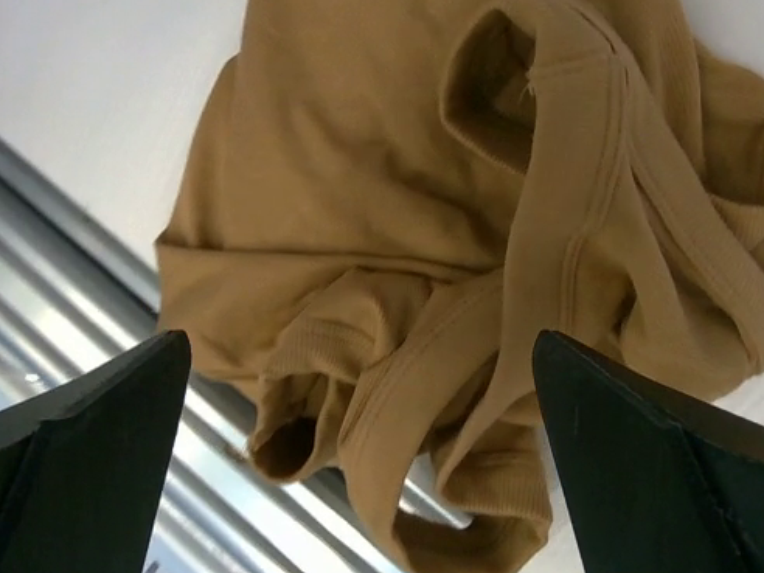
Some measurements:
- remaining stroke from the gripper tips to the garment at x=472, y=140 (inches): 3.3
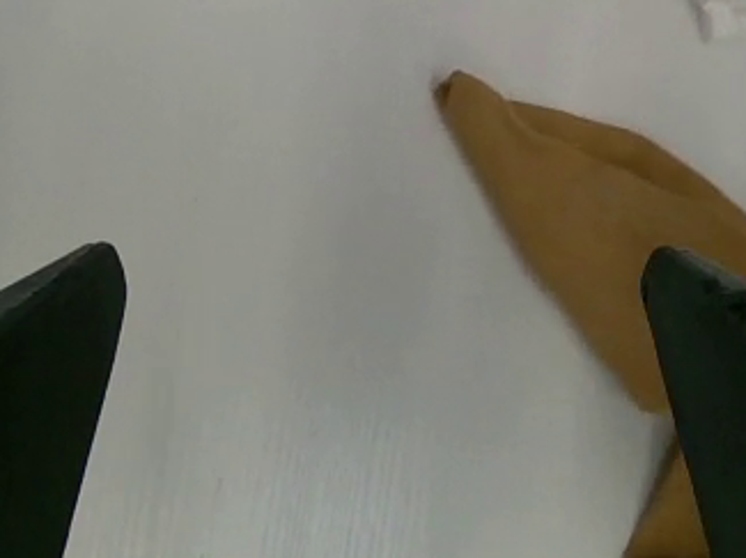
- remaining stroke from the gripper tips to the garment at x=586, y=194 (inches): 7.5
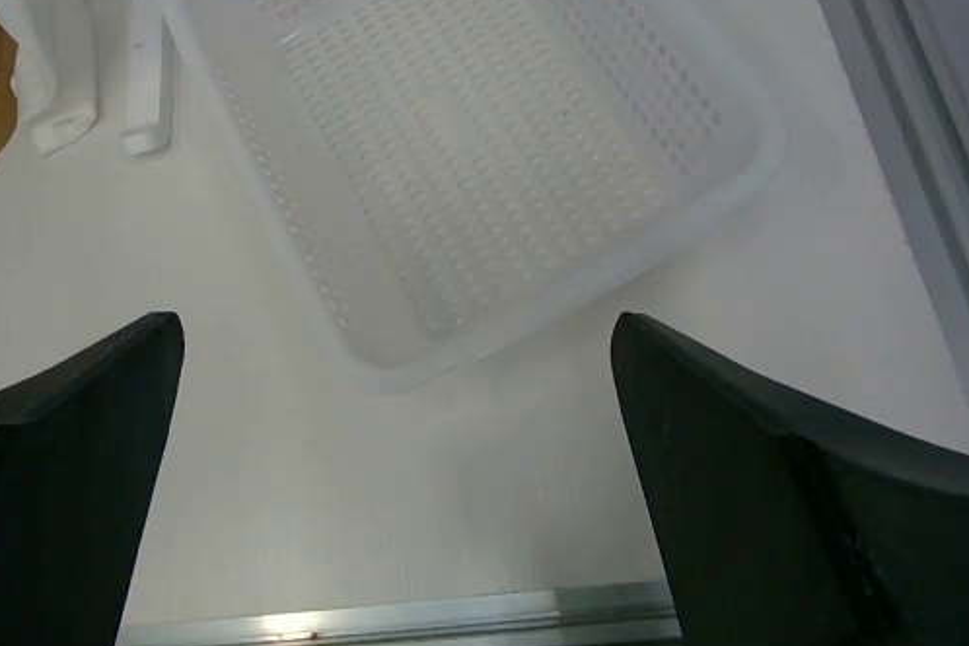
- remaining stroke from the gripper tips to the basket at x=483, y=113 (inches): 12.7
